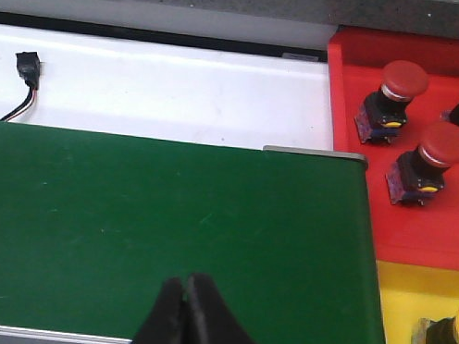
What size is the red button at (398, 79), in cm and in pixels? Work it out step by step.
True span ≈ 3.5 cm
Edges: (383, 79), (427, 79)
Apparent span = 427 − 383 = 44 px
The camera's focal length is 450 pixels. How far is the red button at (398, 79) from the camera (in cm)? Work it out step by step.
Distance from the camera = focal length × true span / apparent span = 450 × 3.5 / 44 = 35.8 cm
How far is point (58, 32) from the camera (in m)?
0.490
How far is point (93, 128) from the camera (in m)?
0.429
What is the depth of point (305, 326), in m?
0.277
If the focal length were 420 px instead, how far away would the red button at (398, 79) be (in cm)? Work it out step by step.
Distance from the camera = focal length × true span / apparent span = 420 × 3.5 / 44 = 33.4 cm
